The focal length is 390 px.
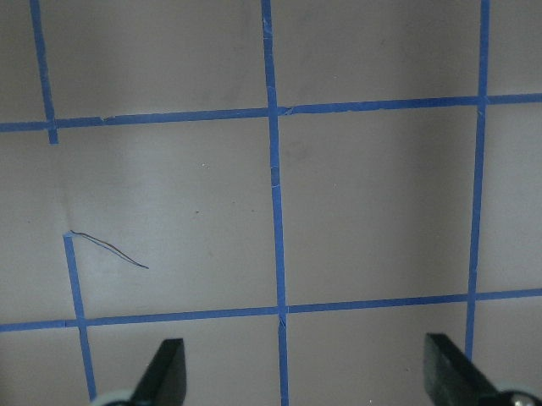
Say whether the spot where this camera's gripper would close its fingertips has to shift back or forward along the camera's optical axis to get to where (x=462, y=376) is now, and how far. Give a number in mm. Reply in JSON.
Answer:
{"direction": "back", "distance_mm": 45}

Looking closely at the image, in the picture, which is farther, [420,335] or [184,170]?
[420,335]

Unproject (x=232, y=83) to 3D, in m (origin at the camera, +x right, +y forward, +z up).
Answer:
(-0.044, 0.433, 0.132)

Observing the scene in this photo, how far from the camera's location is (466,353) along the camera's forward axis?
1.672ft

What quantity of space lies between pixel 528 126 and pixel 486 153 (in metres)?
0.056

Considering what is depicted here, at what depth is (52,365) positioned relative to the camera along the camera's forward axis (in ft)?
1.621

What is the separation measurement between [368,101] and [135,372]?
0.439m

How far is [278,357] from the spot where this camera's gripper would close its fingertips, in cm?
36.9

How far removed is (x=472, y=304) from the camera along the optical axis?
495mm

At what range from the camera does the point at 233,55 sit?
1.401ft

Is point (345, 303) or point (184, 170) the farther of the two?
point (345, 303)

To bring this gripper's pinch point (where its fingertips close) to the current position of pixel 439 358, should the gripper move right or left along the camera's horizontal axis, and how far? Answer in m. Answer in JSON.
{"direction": "right", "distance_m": 0.044}

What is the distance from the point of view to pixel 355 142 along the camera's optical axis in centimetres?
45.0

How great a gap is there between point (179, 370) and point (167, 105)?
35.0 centimetres

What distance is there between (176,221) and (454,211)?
33.0 cm

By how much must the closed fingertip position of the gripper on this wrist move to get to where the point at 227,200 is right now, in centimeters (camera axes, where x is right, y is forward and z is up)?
(-6.5, 29.9, 6.1)

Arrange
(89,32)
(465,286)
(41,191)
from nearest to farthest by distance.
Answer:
(89,32)
(41,191)
(465,286)

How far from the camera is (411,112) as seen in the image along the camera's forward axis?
0.446m

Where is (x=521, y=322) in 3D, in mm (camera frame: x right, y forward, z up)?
(319, 503, -154)

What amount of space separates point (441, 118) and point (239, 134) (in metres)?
0.231

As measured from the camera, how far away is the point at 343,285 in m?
0.485

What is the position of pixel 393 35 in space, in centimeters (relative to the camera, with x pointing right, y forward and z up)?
(13.1, 42.8, 18.3)

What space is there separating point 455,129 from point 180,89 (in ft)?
1.027

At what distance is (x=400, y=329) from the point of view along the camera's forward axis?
49.9 cm

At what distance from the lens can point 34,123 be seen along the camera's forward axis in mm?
434

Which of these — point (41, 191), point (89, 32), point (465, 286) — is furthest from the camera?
point (465, 286)
